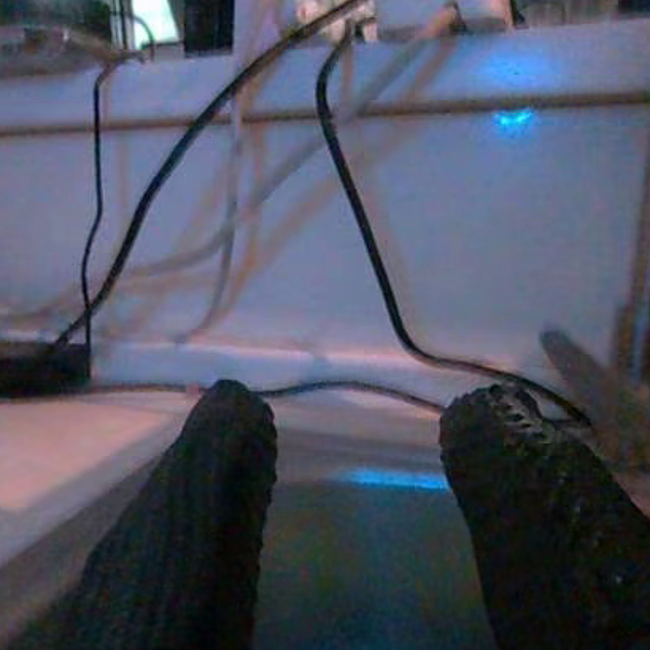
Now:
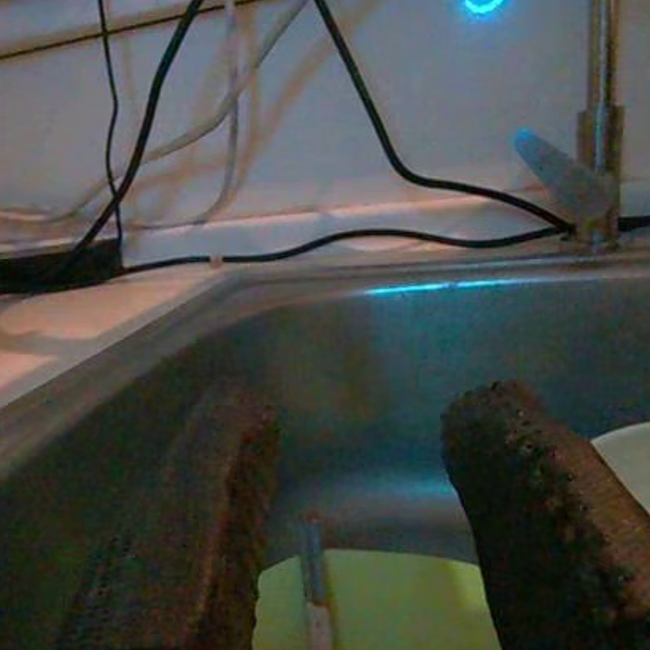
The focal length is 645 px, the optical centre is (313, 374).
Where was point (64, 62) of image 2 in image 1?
[52, 154]
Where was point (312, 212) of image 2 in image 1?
[303, 351]
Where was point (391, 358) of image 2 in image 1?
[371, 553]
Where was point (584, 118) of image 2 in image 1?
[623, 315]
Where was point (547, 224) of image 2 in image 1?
[565, 416]
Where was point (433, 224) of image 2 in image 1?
[432, 388]
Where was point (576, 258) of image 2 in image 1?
hidden
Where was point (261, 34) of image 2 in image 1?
[269, 161]
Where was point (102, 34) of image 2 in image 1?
[96, 133]
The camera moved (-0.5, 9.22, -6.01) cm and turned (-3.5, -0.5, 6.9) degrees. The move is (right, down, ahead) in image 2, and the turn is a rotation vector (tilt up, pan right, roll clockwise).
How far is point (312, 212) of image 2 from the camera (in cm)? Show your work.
In image 1: (303, 351)
Lens distortion: small
With the camera's turn undone = (303, 351) rotated by (3.5, 0.5, -6.9) degrees = (304, 313)
Disparity in y = 313 - 212 = 101 px
Pixels from centre = 313 - 374 = -61 px
Depth = (focal length · move down - pixels from centre · move ahead) / disparity = (645 · 9.22 - (-61) · (-6.01)) / 101 = (5946.9 - 366.61) / 101 = 5580.29 / 101 = 55.3 cm
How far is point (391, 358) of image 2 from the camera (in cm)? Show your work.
In image 1: (371, 553)
Lens distortion: small
With the camera's turn undone = (371, 553) rotated by (3.5, 0.5, -6.9) degrees = (394, 503)
Disparity in y = 503 - 358 = 145 px
Pixels from centre = 503 - 374 = 129 px
Depth = (focal length · move down - pixels from centre · move ahead) / disparity = (645 · 9.22 - 129 · (-6.01)) / 145 = (5946.9 - (-775.29)) / 145 = 6722.19 / 145 = 46.4 cm
